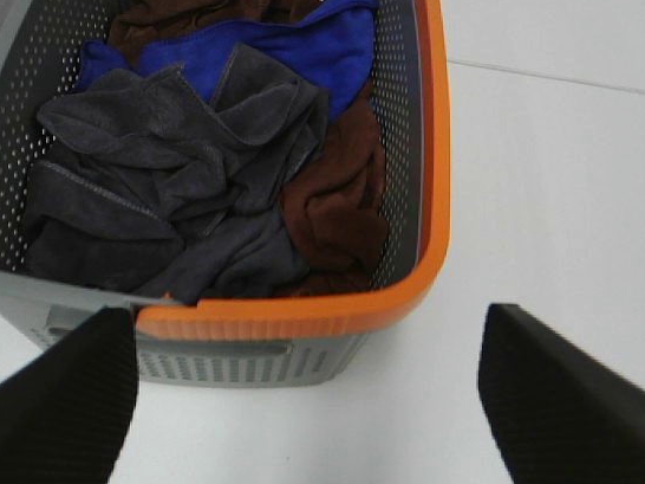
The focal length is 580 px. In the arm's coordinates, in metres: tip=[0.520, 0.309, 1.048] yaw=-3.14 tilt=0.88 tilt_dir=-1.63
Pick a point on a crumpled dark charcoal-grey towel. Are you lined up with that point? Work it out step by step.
Crumpled dark charcoal-grey towel: pixel (174, 179)
Spot straight below the gripper: (258, 474)
Offset right in the image ~ -0.068 m
Offset up in the image ~ 0.173 m
Image right, in the arm's axes = (cos(yaw), sin(yaw)) = (cos(-3.14), sin(-3.14)) = (-1.000, -0.002)
Image up, in the arm's axes = (-sin(yaw), cos(yaw)) = (0.002, -1.000)
Move = offset right * image right + offset up * image up = -0.068 * (-1.000, -0.002) + 0.173 * (0.002, -1.000) = (0.068, -0.173) m
Goal = tip + move = (0.520, 0.309) + (0.068, -0.173) = (0.588, 0.136) m
Length of the move = sqrt(0.068**2 + (-0.173)**2) = 0.186 m
Lined up (within 0.02 m)? 0.186 >= 0.02, so no
